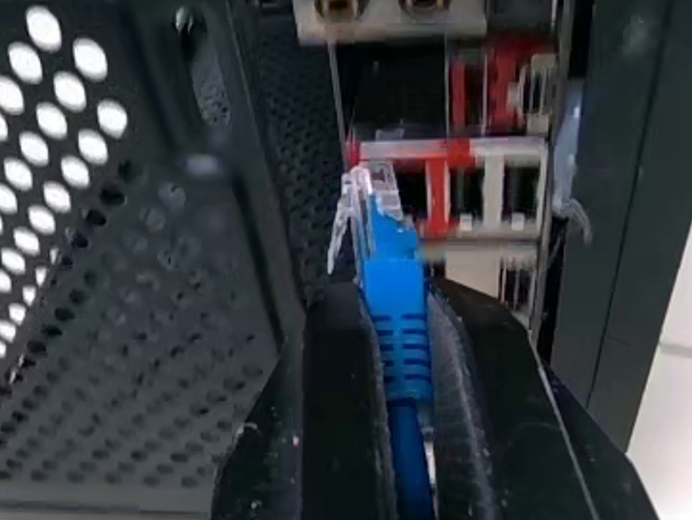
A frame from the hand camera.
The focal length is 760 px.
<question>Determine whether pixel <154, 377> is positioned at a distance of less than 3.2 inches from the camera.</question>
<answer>no</answer>
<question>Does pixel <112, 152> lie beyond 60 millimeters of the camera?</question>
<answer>yes</answer>
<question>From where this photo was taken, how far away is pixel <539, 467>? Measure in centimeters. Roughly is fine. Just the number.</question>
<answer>6</answer>
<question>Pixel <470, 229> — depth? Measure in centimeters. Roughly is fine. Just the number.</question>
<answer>14</answer>
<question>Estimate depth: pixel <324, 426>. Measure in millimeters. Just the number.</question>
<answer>66</answer>
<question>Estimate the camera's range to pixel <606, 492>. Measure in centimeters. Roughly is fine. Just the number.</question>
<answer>6</answer>
